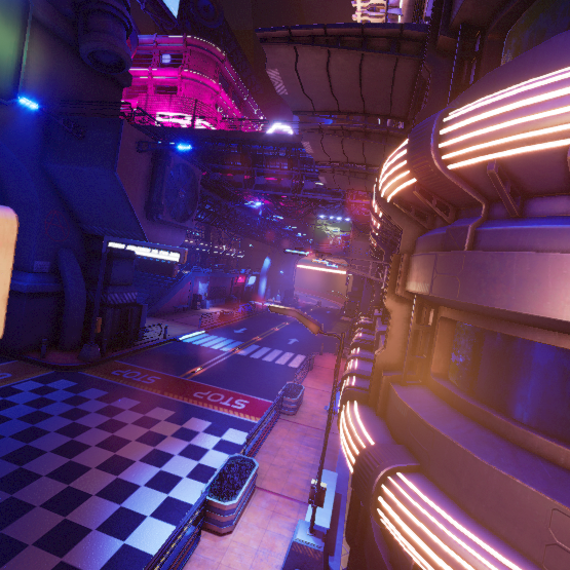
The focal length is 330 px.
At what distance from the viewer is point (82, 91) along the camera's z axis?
779 inches

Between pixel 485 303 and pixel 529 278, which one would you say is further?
pixel 485 303

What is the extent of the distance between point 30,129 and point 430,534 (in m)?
23.2

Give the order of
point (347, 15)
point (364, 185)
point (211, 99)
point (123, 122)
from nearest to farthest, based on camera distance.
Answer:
point (123, 122) → point (364, 185) → point (211, 99) → point (347, 15)

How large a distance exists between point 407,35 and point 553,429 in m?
7.85

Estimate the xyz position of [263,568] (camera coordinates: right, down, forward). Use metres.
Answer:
(-0.50, 6.70, 8.03)

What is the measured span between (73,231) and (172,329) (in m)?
11.9

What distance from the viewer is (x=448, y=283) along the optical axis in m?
4.42

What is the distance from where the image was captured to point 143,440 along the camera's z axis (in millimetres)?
12720

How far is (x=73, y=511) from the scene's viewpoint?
902 cm

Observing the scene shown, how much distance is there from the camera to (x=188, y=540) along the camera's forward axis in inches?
309

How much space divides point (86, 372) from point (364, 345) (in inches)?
597

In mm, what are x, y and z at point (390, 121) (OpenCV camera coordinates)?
(6332, -9758, 19194)

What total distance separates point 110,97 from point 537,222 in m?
26.0

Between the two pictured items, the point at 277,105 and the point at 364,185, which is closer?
the point at 364,185

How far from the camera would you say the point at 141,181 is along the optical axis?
18.8 meters

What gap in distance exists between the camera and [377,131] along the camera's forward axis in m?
12.0

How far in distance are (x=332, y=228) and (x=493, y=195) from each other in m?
62.3

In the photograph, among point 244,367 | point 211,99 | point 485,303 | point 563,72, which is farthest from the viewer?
point 211,99

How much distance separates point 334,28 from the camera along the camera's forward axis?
23.9 ft

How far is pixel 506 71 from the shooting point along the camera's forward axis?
393 cm

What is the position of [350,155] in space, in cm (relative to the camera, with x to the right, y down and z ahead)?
(305, -599, 1494)

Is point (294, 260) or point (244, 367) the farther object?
point (294, 260)
